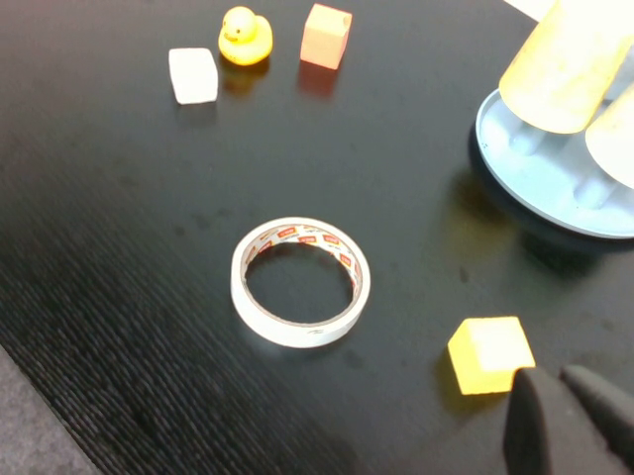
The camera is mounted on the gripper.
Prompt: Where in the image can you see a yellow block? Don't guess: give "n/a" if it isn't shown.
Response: (490, 354)

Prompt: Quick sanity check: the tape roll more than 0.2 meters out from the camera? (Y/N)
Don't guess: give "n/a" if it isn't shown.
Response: Y

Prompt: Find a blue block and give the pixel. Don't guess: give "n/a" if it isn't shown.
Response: n/a

